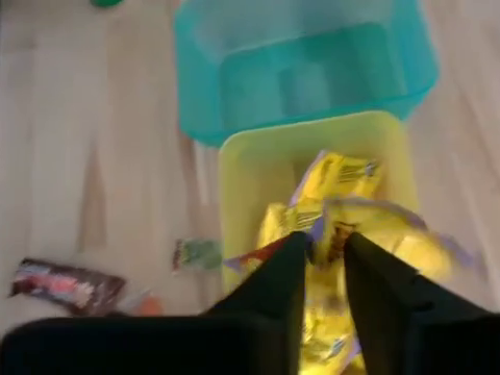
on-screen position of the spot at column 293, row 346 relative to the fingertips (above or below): below
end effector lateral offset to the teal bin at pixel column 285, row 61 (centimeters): 2 left
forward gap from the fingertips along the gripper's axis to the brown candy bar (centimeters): 13
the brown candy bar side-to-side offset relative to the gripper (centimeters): 19 left
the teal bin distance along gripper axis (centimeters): 25
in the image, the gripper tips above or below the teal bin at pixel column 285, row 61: below
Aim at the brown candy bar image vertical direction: down
